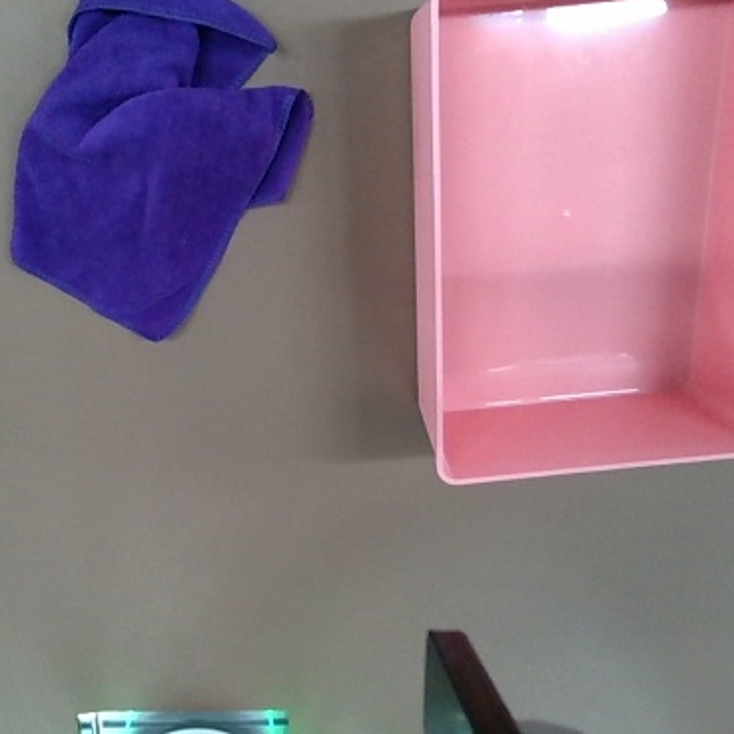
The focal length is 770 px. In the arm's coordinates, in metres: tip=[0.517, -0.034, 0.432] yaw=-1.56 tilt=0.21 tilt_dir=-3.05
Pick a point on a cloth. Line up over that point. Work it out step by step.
Cloth: at (148, 146)
Spot straight below the gripper: (227, 259)
Error right in the picture ≈ -0.050 m
Error up in the picture ≈ 0.085 m
Picture right, in the arm's axes = (cos(yaw), sin(yaw)) = (cos(-1.56), sin(-1.56)) = (0.011, -1.000)
Picture up, in the arm's axes = (-sin(yaw), cos(yaw)) = (1.000, 0.011)
Move = error right × picture right + error up × picture up = -0.050 × (0.011, -1.000) + 0.085 × (1.000, 0.011) = (0.084, 0.051) m
Goal = tip + move = (0.517, -0.034) + (0.084, 0.051) = (0.601, 0.017) m
Distance to move = √(0.084² + 0.051²) = 0.098 m
Already lined up (within 0.02 m)? 0.098 ≥ 0.02, so no
